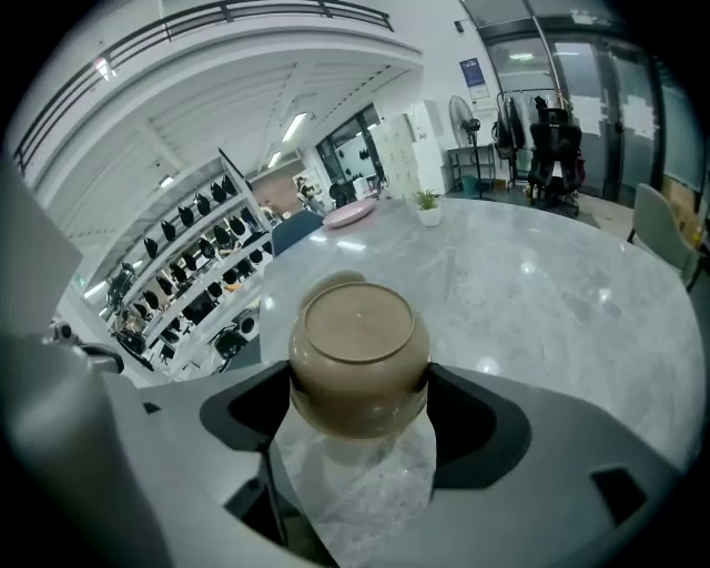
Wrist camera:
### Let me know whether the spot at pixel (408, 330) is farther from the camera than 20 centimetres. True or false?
false

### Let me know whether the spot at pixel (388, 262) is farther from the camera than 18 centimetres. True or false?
true

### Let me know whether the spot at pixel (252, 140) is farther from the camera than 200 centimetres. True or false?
true

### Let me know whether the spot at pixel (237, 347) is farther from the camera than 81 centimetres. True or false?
true

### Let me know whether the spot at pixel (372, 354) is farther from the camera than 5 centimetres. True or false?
true

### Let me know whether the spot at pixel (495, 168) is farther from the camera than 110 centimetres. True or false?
true

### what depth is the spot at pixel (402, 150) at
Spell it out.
two hundred sixty-nine centimetres

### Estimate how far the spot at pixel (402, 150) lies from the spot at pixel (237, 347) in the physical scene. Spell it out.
four hundred seven centimetres

